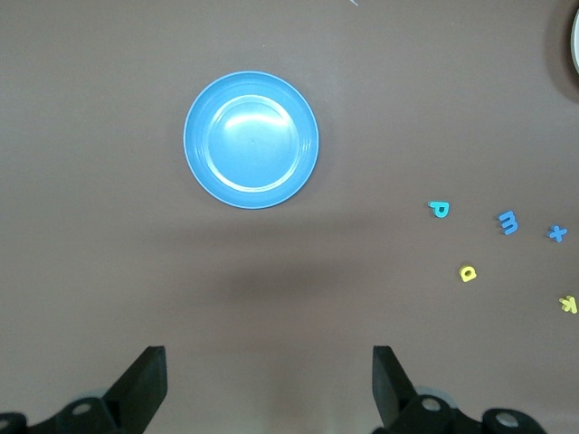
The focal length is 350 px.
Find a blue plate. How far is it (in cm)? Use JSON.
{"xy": [250, 135], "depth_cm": 53.1}
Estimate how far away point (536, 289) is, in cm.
60.8
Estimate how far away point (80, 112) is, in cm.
51.6
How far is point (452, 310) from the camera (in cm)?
60.7
